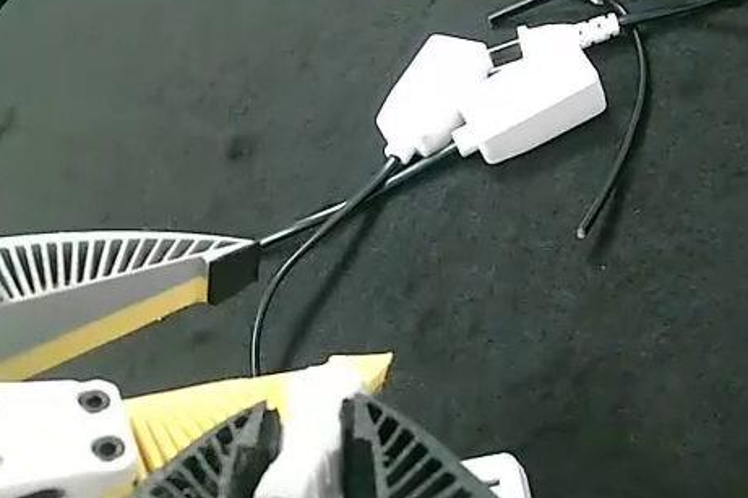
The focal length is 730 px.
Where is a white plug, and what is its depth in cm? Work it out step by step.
Pixel: (416, 120)
Opposite edges: (397, 157), (465, 38)
Apparent span = sqrt((465 - 397)^2 + (157 - 38)^2) = 137 px
Physical span: about 5.7 cm
Depth = focal length * physical span / apparent span = 730 * 5.7 / 137 = 30.4 cm
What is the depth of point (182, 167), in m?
0.372
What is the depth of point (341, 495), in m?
0.127
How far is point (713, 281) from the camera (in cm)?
23.4
